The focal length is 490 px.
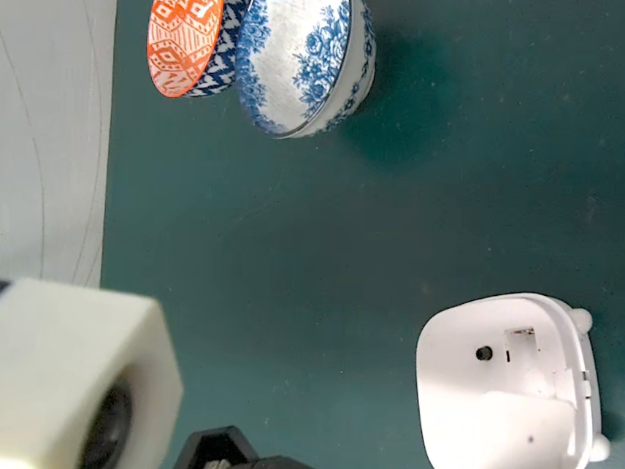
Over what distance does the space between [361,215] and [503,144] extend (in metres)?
0.117

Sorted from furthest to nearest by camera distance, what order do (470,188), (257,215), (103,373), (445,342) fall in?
(257,215)
(470,188)
(445,342)
(103,373)

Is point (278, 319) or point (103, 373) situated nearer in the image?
point (103, 373)

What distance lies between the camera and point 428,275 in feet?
1.013

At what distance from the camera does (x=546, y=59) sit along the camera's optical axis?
0.270m

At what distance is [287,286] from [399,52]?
18.7 cm

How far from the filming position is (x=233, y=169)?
0.494 m

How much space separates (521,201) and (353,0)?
155 mm

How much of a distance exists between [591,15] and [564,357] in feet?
0.582

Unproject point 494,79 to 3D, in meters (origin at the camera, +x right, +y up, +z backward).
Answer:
(0.112, 0.089, -0.294)

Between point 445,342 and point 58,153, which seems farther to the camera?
point 58,153

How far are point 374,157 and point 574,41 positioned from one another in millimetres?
150

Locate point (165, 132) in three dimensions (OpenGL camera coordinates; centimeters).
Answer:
(-14.8, 9.9, -60.3)

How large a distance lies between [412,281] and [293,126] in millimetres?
125

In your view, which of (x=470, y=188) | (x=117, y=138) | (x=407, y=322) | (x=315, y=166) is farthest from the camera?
(x=117, y=138)

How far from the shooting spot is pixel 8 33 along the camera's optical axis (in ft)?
2.257

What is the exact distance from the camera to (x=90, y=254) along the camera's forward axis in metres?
0.733

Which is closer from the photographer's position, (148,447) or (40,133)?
(148,447)

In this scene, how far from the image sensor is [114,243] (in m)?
0.664

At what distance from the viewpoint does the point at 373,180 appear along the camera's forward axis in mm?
357

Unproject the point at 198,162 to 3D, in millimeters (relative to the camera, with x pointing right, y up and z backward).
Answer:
(-104, 64, -543)

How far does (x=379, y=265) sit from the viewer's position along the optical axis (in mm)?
342

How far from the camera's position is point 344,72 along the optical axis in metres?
0.331
